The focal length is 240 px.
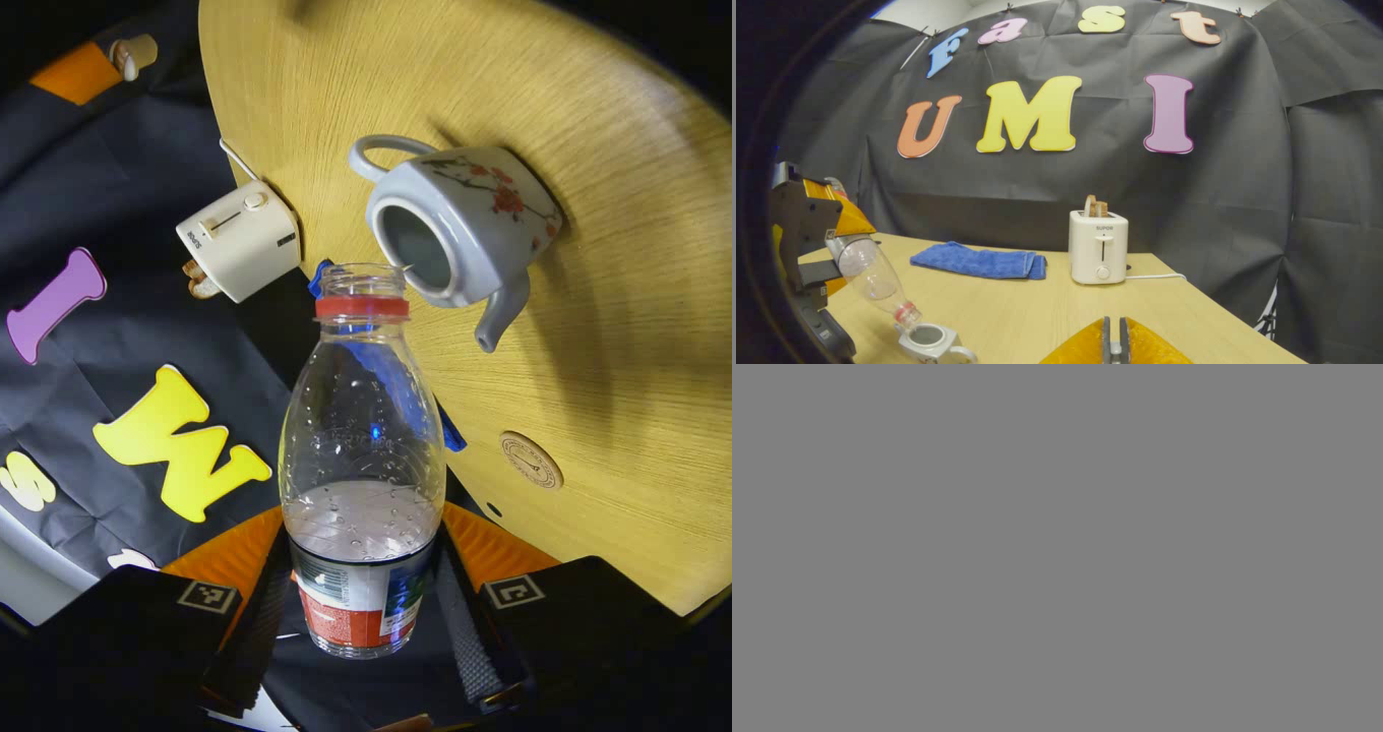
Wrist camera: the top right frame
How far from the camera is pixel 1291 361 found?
0.10 meters

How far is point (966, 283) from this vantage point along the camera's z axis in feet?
1.44

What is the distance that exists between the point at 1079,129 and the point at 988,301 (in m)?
0.56

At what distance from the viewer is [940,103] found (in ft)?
2.67

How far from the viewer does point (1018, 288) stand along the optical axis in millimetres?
440

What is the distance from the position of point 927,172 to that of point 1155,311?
83.9 centimetres

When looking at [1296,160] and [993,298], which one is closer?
[993,298]

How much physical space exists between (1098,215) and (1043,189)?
0.22 m

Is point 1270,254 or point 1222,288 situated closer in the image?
point 1270,254

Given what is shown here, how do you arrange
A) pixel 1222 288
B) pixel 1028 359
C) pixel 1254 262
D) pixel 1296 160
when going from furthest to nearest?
pixel 1222 288 → pixel 1254 262 → pixel 1296 160 → pixel 1028 359

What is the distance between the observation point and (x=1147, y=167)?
65.3cm

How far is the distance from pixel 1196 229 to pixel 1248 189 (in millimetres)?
211

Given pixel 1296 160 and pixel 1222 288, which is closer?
pixel 1296 160

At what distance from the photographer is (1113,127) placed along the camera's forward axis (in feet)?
2.21

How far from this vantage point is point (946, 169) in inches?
30.26

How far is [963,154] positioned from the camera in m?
0.77

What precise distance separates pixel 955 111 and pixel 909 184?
1.103 ft

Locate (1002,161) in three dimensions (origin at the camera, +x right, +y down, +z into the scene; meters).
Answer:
(-0.181, -0.081, 0.744)

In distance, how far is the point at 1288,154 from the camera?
45.6 cm

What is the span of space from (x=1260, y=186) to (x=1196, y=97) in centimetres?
35.0

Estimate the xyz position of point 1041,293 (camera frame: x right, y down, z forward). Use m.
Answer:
(-0.043, 0.235, 0.417)

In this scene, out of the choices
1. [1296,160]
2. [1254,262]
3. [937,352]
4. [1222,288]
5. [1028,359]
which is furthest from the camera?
[1222,288]

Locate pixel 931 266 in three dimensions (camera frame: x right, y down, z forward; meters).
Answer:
(-0.327, 0.207, 0.500)
